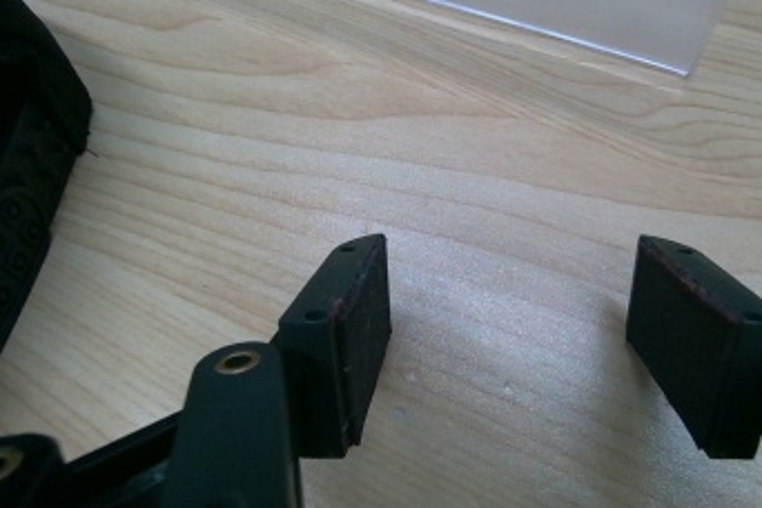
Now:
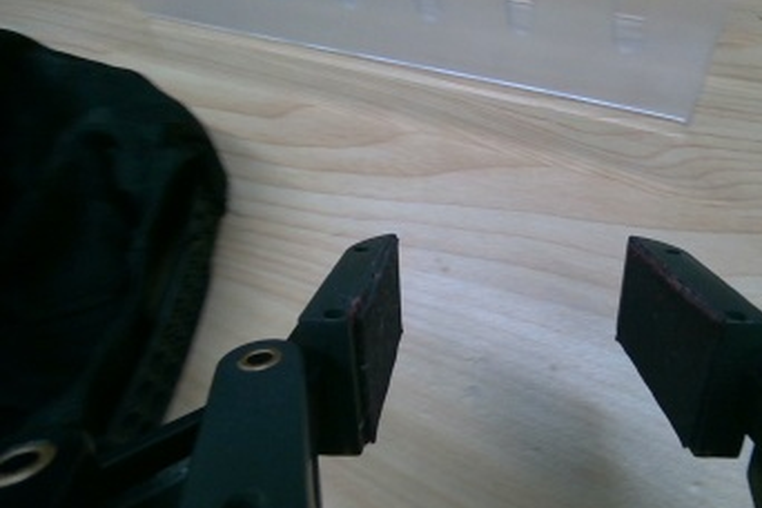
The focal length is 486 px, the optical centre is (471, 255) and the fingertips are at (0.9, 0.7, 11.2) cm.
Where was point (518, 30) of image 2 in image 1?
out of view
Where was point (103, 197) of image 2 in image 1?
out of view
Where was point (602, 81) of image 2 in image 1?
[590, 16]
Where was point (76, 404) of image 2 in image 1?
out of view
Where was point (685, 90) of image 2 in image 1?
[690, 38]
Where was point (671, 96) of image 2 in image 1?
[673, 44]
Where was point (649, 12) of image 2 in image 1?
out of view
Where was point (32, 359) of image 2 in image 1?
out of view
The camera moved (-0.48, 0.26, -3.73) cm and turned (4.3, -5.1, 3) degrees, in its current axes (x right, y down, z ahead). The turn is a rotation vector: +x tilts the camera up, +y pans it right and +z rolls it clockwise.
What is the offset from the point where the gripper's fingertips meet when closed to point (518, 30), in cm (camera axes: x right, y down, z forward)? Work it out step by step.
In image 1: out of view, so can't triangulate
Estimated depth ≈ 18.5 cm
Right of the camera = (x − centre x) × depth / focal length = (518 − 471) × 18.5 / 486 = 1.8 cm
Down from the camera = (y − centre y) × depth / focal length = (30 − 255) × 18.5 / 486 = -8.6 cm
From the fingertips = (right, down, depth) − fingertips = (1.8, -8.6, 18.5) − (0.9, 0.7, 11.2) = (0.9, -9.3, 7.3) cm
If I closed now, would that point be between the fingertips? no
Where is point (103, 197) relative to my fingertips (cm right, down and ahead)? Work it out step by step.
In image 1: out of view, so can't triangulate
Estimated depth ≈ 16.2 cm
Right of the camera = (x − centre x) × depth / focal length = (103 − 471) × 16.2 / 486 = -12.3 cm
Down from the camera = (y − centre y) × depth / focal length = (197 − 255) × 16.2 / 486 = -1.9 cm
From the fingertips = (right, down, depth) − fingertips = (-12.3, -1.9, 16.2) − (0.9, 0.7, 11.2) = (-13.2, -2.6, 5.0) cm
If I closed now, would that point be between the fingertips? no
